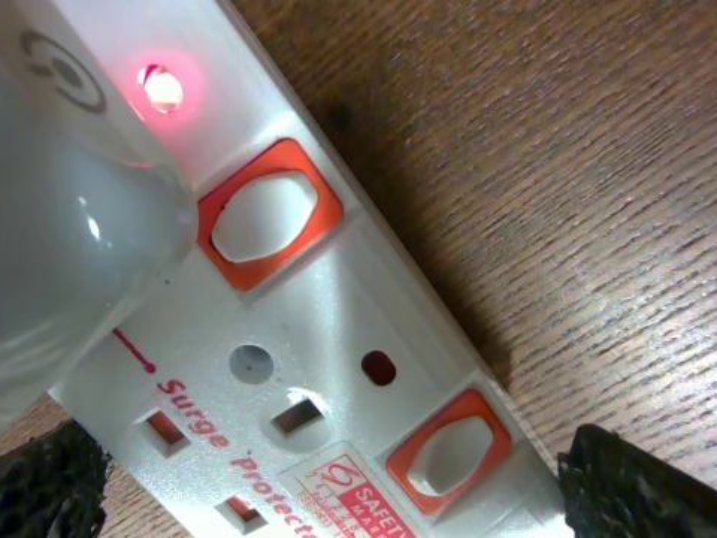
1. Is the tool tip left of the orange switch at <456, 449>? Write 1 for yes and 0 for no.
1
